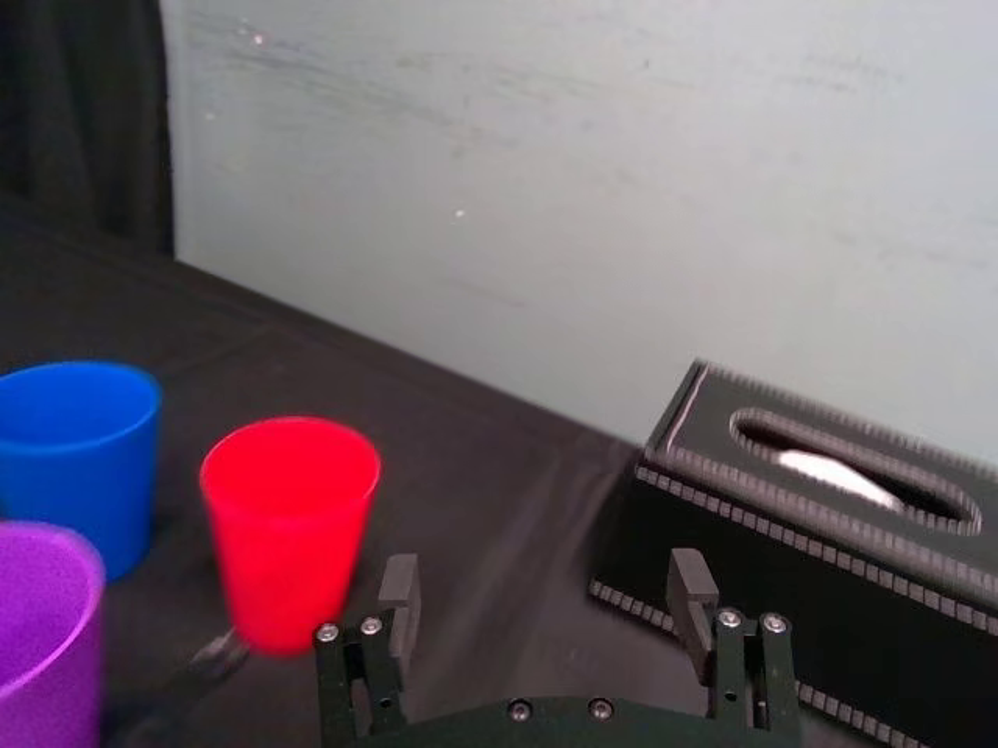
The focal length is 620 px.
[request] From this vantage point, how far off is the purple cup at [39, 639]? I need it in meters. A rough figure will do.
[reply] Roughly 0.20 m
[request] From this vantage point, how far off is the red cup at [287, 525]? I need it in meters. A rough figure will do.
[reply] Roughly 0.21 m
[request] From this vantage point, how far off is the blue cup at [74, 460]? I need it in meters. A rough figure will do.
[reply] Roughly 0.22 m
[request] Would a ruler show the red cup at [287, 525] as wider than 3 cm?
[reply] Yes
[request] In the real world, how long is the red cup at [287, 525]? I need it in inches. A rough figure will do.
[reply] Roughly 4 in
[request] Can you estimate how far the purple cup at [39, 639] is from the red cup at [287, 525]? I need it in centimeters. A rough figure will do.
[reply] Roughly 9 cm
